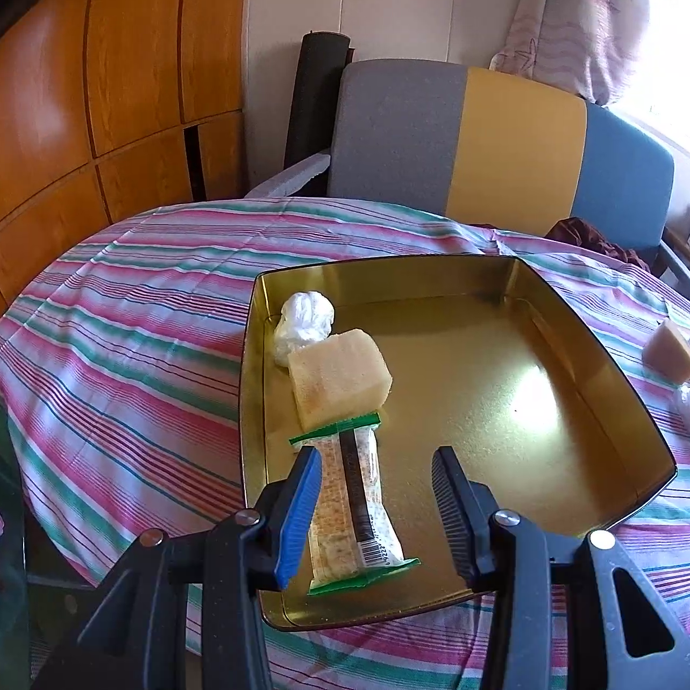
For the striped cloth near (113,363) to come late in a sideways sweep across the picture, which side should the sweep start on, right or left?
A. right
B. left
A. right
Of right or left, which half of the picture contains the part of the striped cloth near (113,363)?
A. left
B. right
A. left
